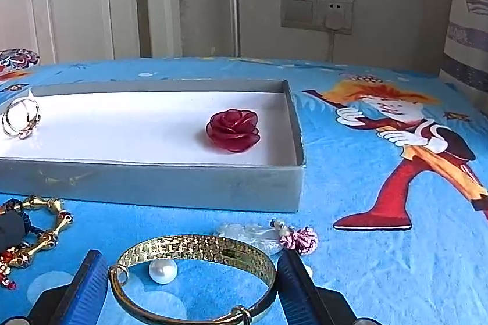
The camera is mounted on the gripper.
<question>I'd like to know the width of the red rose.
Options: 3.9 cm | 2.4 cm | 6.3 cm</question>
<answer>3.9 cm</answer>
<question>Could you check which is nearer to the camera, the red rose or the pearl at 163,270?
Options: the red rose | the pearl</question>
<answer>the pearl</answer>
